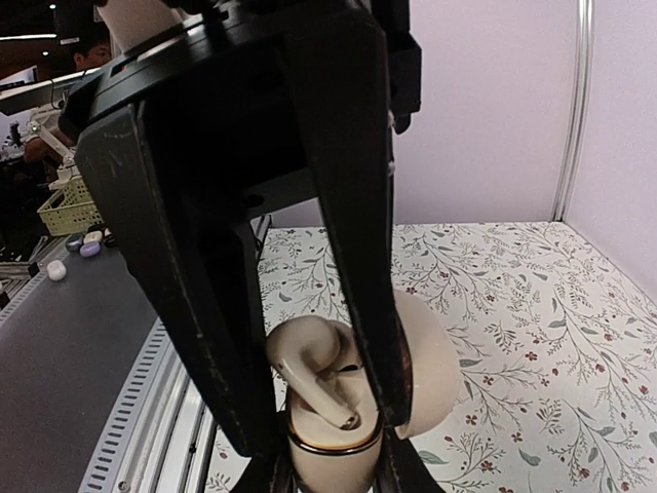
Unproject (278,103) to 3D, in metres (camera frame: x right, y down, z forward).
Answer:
(-0.012, -0.034, 0.079)

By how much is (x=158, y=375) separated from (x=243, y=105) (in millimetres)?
404

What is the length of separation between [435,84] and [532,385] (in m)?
0.58

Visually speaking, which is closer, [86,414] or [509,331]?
[86,414]

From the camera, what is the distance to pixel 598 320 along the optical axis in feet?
1.38

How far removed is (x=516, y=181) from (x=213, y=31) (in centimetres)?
84.2

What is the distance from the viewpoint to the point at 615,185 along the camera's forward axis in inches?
22.21

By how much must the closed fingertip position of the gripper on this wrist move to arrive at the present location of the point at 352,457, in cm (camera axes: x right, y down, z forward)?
(0.3, -1.1, -3.4)

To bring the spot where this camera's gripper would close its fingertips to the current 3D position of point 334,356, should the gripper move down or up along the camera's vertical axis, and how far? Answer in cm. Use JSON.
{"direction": "up", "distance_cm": 2.7}

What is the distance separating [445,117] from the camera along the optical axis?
68.2 cm

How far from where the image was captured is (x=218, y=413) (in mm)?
60

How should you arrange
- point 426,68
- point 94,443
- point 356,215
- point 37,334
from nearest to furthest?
point 356,215
point 94,443
point 37,334
point 426,68

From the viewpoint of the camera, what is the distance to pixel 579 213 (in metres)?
0.70

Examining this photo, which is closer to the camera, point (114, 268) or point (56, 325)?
point (56, 325)

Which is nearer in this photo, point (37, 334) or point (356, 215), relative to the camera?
point (356, 215)

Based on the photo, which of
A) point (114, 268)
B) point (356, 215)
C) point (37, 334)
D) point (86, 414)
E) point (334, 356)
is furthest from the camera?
point (114, 268)

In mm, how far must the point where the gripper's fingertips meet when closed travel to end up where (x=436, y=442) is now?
272

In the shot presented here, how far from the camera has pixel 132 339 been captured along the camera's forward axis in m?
0.43

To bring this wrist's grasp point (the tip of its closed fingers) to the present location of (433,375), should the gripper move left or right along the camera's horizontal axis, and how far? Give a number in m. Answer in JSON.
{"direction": "right", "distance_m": 0.018}

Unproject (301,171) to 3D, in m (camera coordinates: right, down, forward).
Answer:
(-0.009, -0.022, 0.105)

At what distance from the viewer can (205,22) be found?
0.07 m

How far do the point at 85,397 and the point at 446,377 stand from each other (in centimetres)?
45.1

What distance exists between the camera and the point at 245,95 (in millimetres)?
73

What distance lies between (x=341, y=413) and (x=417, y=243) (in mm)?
613

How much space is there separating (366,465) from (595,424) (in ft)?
1.29

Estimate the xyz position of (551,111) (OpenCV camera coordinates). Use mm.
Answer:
(522, -312, 667)

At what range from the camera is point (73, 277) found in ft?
1.85
